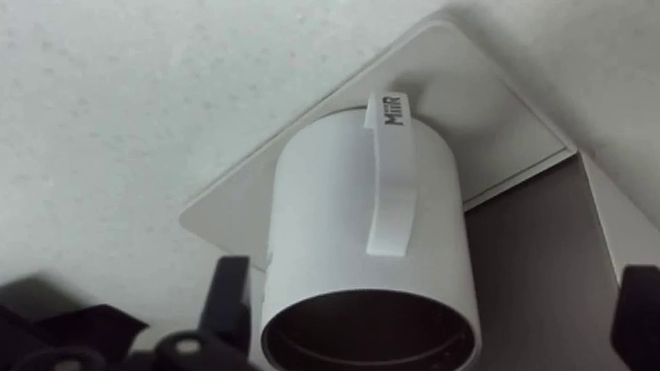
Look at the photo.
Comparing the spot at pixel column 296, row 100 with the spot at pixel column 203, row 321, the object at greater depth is the spot at pixel column 296, row 100.
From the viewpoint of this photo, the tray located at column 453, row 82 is 28.7 cm away.
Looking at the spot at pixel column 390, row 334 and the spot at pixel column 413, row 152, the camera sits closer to the spot at pixel column 413, row 152.
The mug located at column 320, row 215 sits 25.8 cm from the camera.
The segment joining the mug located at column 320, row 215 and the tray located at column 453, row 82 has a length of 8.3 cm.
